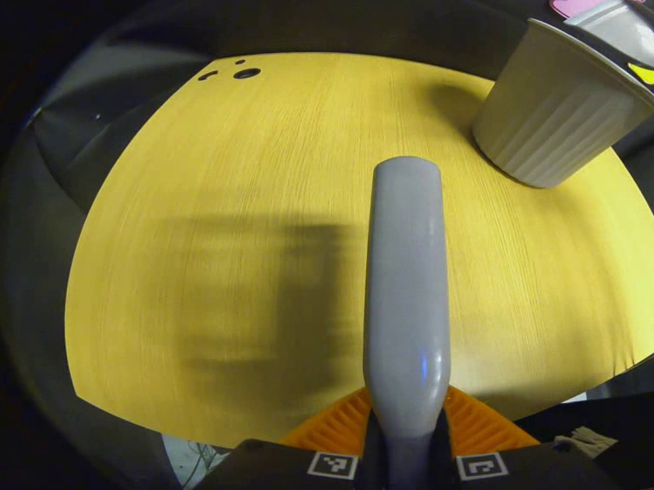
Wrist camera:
Given the point at 583,138 and the point at 329,80, the farther one from the lens is the point at 329,80.
The camera depth at the point at 532,188 is 31 centimetres.
The estimated depth of the point at 510,216 from the camera is 29 centimetres.
In the comparison between the point at 244,334 and the point at 421,219, the closer to the camera is the point at 421,219.
A string stretched from the point at 421,219 to the point at 532,188 would measure 32 centimetres.
As the crow flies, the point at 510,216 to the point at 244,334 is 33 centimetres.
